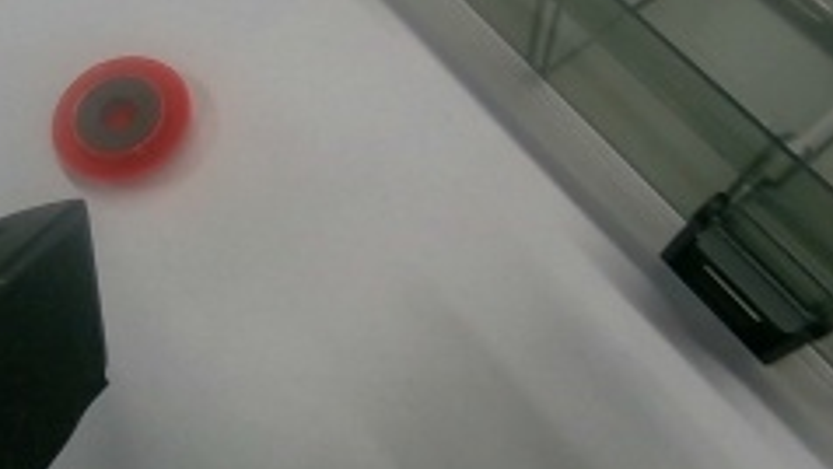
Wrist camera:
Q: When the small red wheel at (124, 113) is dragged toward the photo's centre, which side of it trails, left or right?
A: Left
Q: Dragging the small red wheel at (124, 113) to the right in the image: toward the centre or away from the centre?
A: Toward the centre
